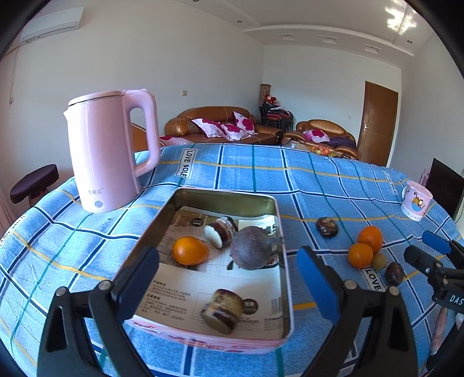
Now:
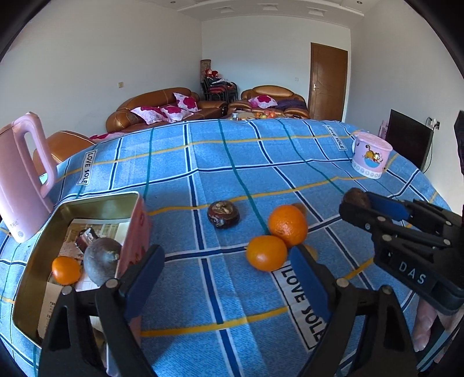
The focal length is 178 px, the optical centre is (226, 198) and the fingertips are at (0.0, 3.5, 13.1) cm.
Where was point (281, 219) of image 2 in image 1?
[370, 234]
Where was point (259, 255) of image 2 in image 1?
[358, 256]
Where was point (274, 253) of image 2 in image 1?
[367, 255]
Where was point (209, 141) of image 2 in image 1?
[303, 169]
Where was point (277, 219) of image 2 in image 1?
[367, 234]
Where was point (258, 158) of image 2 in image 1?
[339, 191]
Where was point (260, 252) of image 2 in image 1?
[359, 254]
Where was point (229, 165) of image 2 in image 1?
[320, 192]
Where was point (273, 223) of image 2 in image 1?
[363, 237]
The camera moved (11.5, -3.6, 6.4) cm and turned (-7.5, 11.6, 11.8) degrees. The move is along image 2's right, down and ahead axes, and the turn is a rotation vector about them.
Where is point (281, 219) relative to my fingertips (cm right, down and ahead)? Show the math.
In image 1: (370, 234)
Lens distortion: too large to triangulate
Estimated depth ≈ 16.9 cm
Right of the camera ≈ 5.4 cm
Down from the camera ≈ 2.1 cm
From the fingertips = (right, down, depth) − fingertips = (5.4, 2.1, 16.9) − (0.0, 3.5, 13.1) = (5.4, -1.4, 3.8) cm
Would the fingertips close on that exact spot? no
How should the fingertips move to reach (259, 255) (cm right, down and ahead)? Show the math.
In image 1: (358, 256)
Lens distortion: too large to triangulate
Estimated depth ≈ 15.3 cm
Right of the camera ≈ 2.9 cm
Down from the camera ≈ 5.1 cm
From the fingertips = (right, down, depth) − fingertips = (2.9, 5.1, 15.3) − (0.0, 3.5, 13.1) = (2.9, 1.6, 2.2) cm
Would the fingertips close on that exact spot? no
